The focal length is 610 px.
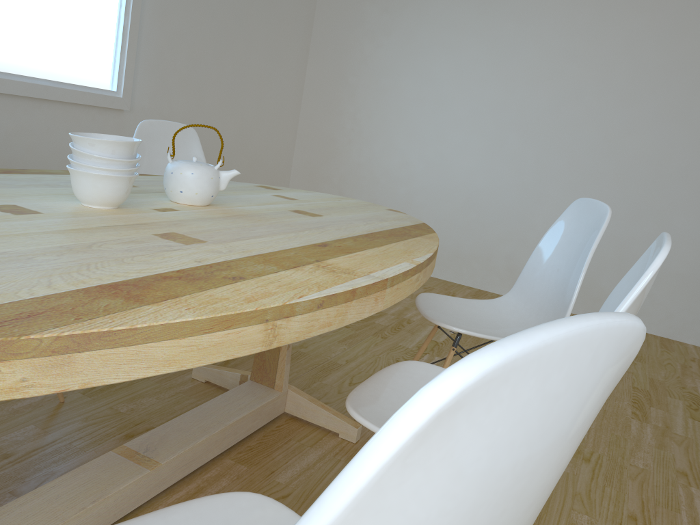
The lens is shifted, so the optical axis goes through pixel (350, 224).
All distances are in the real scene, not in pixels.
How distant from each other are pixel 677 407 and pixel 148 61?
3258mm

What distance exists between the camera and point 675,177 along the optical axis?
390 cm

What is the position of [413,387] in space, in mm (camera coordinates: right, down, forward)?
(138, 356, 1323)

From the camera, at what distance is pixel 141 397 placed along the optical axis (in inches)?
79.9

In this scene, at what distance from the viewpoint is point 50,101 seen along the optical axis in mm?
2961

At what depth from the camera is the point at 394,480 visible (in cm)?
27

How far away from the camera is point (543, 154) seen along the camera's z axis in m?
4.24

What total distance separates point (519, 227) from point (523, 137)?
638 mm

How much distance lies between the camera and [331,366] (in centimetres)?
256

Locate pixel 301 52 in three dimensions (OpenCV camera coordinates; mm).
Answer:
(-389, -1384, 4887)

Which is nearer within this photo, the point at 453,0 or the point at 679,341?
the point at 679,341

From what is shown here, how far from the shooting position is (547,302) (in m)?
1.94

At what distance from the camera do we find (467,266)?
453 cm

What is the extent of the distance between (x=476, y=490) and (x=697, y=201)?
4.15m

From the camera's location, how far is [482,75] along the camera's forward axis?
14.4 ft

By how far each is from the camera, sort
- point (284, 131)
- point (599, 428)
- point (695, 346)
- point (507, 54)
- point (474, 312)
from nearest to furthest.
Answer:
point (474, 312) → point (599, 428) → point (695, 346) → point (507, 54) → point (284, 131)

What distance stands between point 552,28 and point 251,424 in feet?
11.3

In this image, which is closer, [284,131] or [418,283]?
[418,283]

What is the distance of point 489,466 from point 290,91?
4.73 metres

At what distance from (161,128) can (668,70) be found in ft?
10.4

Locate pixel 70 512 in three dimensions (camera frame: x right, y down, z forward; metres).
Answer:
(-0.59, 0.61, 1.29)

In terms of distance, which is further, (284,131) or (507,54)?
(284,131)

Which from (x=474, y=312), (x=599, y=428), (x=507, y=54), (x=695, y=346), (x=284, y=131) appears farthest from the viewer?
(x=284, y=131)
